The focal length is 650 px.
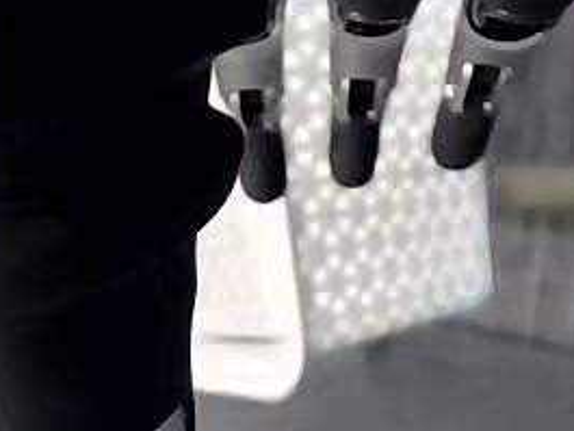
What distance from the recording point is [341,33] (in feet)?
0.452

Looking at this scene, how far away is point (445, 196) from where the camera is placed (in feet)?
1.230

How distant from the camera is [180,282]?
68 mm

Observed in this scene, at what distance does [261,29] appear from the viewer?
0.215 feet

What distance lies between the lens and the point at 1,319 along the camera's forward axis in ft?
0.180

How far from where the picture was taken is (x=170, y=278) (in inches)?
2.50

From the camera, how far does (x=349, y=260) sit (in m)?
0.347

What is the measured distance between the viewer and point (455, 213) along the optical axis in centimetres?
37.7

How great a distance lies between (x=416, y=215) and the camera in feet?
1.195
